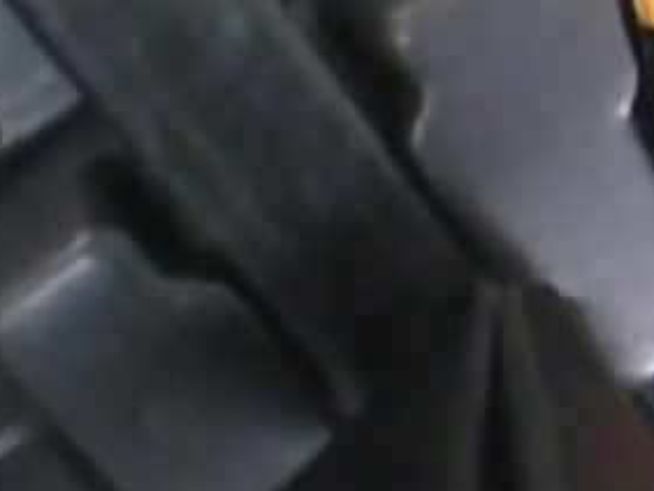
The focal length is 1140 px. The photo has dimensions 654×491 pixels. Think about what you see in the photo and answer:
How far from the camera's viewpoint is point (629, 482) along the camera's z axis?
79mm

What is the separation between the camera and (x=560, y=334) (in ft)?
0.338

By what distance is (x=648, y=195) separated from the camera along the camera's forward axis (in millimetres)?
109

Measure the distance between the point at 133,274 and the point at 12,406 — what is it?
1.9cm

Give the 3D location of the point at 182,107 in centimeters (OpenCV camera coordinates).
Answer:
(-1.2, -1.2, 9.7)

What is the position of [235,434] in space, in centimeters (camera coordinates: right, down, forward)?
(-0.8, 1.7, 11.3)

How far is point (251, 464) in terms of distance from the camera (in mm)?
114

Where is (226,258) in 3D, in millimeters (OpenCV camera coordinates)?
(-9, 1, 105)

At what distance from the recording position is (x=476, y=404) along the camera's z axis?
3.62 inches

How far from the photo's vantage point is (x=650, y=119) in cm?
11.4

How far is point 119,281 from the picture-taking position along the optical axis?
10.6cm

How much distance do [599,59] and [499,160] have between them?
0.043 ft

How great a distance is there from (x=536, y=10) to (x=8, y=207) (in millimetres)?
50

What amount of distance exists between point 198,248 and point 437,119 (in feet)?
0.080

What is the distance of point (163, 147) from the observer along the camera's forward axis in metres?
0.098

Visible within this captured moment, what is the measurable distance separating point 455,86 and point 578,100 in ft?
0.040

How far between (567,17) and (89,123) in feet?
0.145

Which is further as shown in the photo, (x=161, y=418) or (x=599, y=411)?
(x=161, y=418)

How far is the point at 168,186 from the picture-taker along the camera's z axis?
0.101 metres
